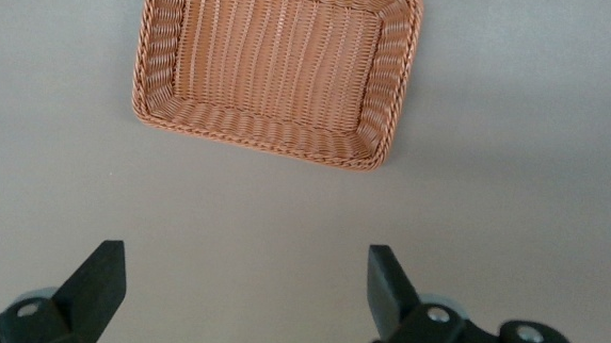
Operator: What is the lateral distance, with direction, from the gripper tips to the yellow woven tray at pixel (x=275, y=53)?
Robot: About 1.3 centimeters right.
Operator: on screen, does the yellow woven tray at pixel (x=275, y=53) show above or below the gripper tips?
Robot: The yellow woven tray at pixel (x=275, y=53) appears above the gripper tips in the photo.
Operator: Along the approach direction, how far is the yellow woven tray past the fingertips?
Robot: Close to 42.8 centimeters.
